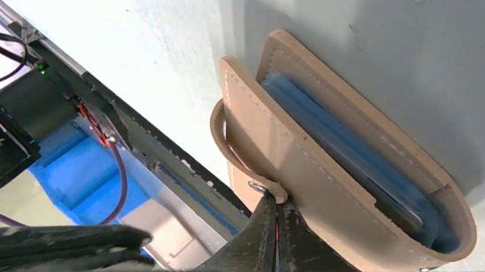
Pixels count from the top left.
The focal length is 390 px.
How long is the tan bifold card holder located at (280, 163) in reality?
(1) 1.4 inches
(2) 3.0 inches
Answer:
(2) 3.0 inches
